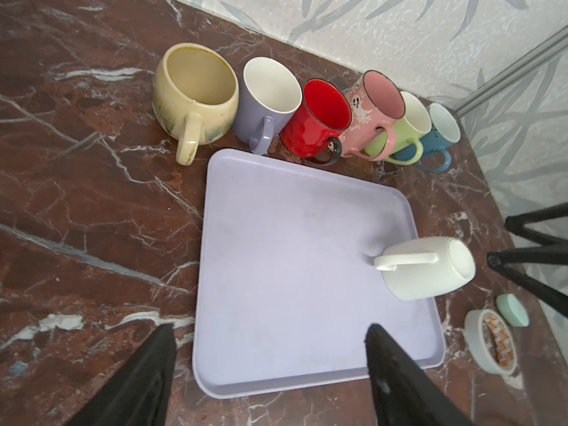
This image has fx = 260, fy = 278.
Question: Of the statements the red mug at (320, 106) is nearer or the handle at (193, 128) is nearer, regarding closeness to the lens, which one is an error?
Answer: the red mug is nearer

Question: To carry something from the red mug at (320, 106) over to the cream mug at (195, 85), which direction in the camera image does the arm travel, left or right?
Answer: left

Question: Suppose the image were accidentally flipped left-to-right. On which side of centre would the handle then be, left or right?
Answer: right

Question: Pulling a string tight with the red mug at (320, 106) as the anchor and the cream mug at (195, 85) as the far end, which way does it stretch in the image, left or right?
Answer: left

Question: Suppose a camera move to centre the handle is too large. Which side of centre will the handle end up on, right or left?
Answer: right

